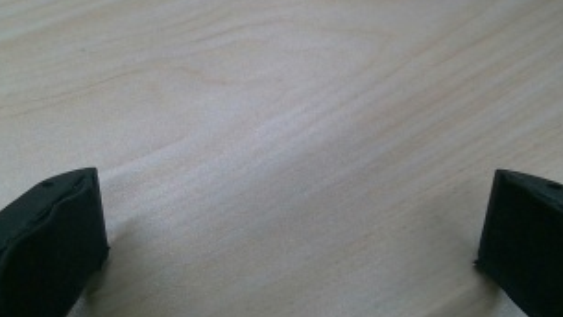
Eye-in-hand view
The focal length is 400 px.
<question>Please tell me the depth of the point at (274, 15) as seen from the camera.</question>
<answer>13.3 centimetres.</answer>
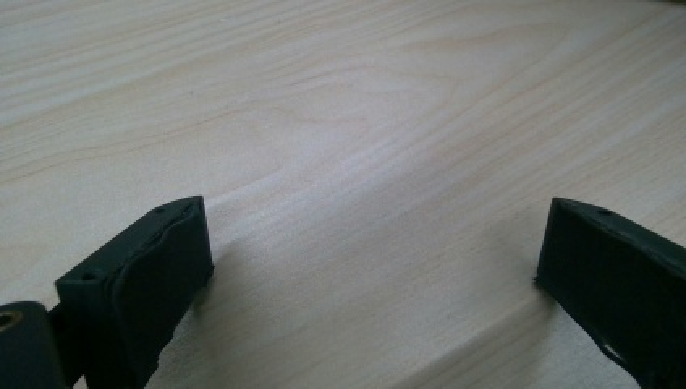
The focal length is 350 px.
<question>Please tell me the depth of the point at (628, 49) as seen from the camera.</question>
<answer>13.5 centimetres.</answer>
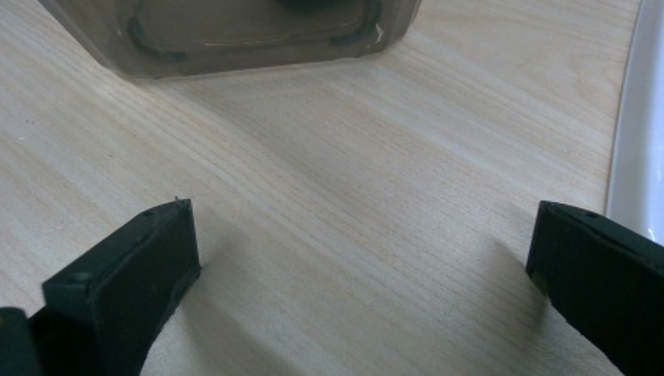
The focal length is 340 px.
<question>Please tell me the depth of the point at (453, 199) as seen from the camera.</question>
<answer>10.8 centimetres.</answer>
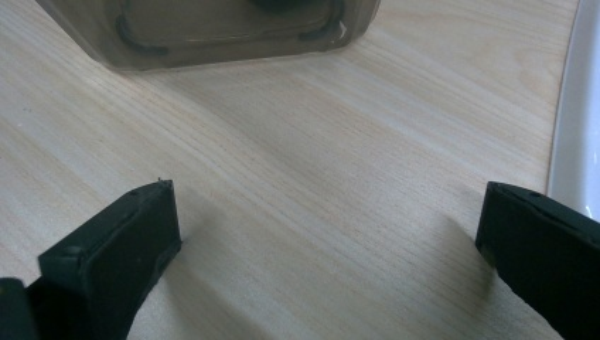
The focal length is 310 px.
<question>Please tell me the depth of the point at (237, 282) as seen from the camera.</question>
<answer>9.3 centimetres.</answer>
